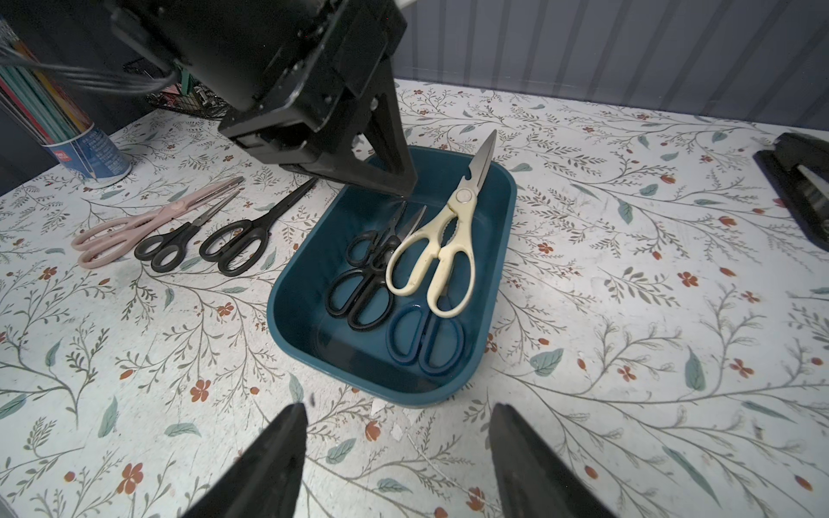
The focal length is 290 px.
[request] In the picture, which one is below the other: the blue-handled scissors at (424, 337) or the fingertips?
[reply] The fingertips appear below the blue-handled scissors at (424, 337) in the picture.
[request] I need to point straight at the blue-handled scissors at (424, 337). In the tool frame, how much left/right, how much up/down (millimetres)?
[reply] Move 18 millimetres to the right and 89 millimetres down.
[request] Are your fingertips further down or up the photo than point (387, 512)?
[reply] The fingertips are further up in the photo.
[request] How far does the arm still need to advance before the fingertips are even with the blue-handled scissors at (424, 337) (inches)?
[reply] Close to 5.4 inches.
